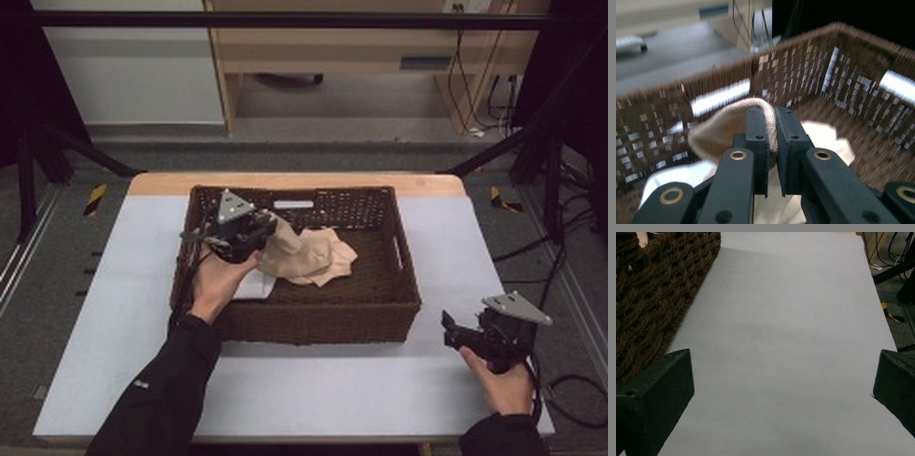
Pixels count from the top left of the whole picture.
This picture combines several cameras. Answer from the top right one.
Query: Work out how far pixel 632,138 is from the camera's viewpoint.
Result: 18.2 centimetres
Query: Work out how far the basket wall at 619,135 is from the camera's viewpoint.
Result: 17.3 centimetres
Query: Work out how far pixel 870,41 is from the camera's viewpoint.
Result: 26.7 centimetres
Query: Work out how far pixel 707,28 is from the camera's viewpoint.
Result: 197.4 centimetres
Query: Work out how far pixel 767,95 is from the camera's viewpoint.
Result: 27.3 centimetres
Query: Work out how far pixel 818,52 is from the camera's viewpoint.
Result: 29.8 centimetres
